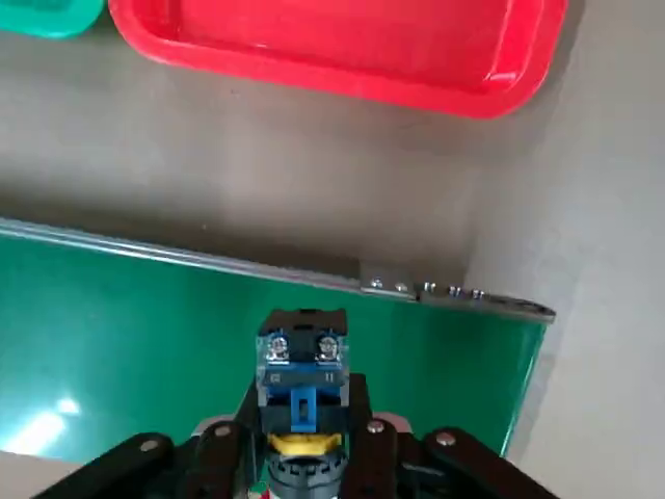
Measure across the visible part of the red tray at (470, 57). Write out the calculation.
Physical size ≈ 23.5 cm
Edges: (154, 58), (551, 58)
Size in pixels = 551 - 154 = 397 px
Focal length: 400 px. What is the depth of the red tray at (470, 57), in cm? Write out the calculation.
Distance = focal length · physical size / size in pixels = 400 · 23.5 / 397 = 23.7 cm
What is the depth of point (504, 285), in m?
0.297
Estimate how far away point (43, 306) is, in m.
0.243
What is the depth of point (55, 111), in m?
0.281
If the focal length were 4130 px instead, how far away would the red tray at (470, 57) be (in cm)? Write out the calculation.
Distance = focal length · physical size / size in pixels = 4130 · 23.5 / 397 = 244.5 cm
